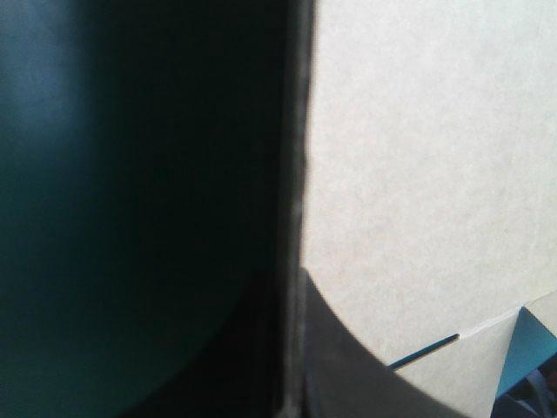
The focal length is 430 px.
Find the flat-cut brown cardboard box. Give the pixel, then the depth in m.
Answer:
[418, 174], 0.182 m

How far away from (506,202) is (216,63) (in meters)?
0.175

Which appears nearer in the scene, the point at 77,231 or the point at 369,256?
the point at 77,231

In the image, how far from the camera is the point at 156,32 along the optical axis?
0.110 meters

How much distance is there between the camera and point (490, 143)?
0.199 metres

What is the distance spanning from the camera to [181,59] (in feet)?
0.378

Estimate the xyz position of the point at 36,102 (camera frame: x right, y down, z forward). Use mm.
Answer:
(-56, -20, 102)

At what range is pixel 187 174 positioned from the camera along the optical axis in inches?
5.03

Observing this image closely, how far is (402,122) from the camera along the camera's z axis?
166 millimetres

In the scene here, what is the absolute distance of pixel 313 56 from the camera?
137mm

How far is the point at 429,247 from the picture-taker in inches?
8.02

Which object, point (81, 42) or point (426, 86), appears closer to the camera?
point (81, 42)

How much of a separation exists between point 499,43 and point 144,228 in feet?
0.514

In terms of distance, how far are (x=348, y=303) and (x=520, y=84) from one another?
0.408ft

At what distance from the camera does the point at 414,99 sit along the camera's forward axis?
0.542 feet

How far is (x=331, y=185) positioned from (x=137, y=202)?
7.0cm

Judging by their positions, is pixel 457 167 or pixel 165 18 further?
pixel 457 167

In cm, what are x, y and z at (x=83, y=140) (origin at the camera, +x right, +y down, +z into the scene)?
(-4.9, -1.2, 11.0)
